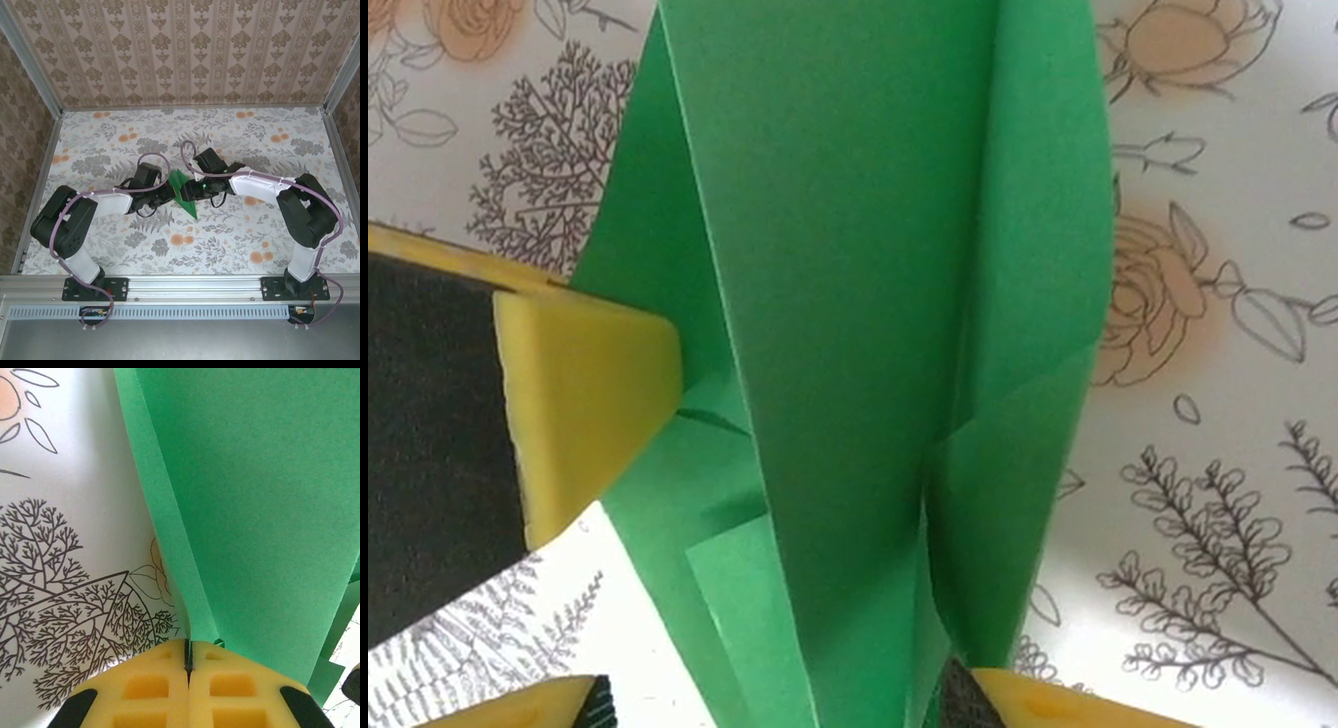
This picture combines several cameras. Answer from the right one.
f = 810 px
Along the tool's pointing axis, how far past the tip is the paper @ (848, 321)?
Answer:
2.9 centimeters
